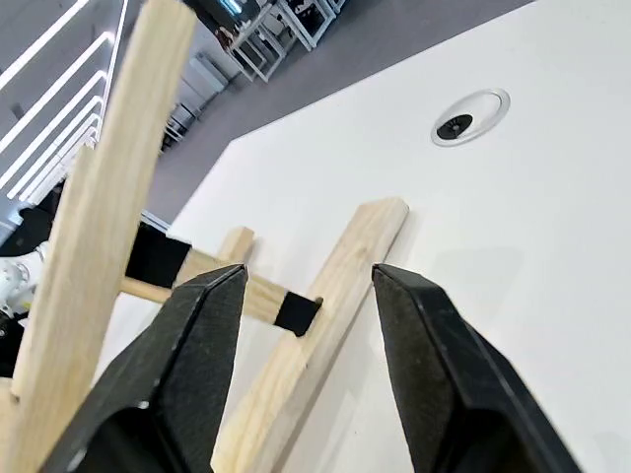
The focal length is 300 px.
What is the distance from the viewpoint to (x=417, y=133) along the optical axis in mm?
309

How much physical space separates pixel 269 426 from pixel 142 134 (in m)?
0.175

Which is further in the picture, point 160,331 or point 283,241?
point 283,241

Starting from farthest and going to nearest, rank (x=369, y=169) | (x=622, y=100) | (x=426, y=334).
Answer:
(x=369, y=169) > (x=622, y=100) > (x=426, y=334)

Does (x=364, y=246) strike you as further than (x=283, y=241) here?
No

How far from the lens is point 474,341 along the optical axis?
6.0cm

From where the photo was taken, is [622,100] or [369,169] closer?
[622,100]

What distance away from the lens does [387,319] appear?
86 millimetres

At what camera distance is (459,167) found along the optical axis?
0.806 ft

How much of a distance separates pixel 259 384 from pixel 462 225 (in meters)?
0.185

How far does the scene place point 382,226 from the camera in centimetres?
23.6

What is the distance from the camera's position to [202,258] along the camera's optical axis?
0.167 meters

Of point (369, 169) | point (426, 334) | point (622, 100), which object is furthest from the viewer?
point (369, 169)

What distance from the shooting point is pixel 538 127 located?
0.216 metres

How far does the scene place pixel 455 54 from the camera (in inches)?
13.26

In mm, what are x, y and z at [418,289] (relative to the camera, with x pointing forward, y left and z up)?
(73, -26, -8)

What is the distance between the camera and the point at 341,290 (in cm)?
22.0

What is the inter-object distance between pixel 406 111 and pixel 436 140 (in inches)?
3.26

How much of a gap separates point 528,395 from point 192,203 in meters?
0.833

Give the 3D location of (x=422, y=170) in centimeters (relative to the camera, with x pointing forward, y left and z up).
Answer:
(27.4, -10.0, 7.7)

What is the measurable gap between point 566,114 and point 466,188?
7.8 cm

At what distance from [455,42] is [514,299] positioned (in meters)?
0.336

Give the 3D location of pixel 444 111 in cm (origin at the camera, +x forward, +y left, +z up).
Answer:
(29.9, -13.1, 14.3)
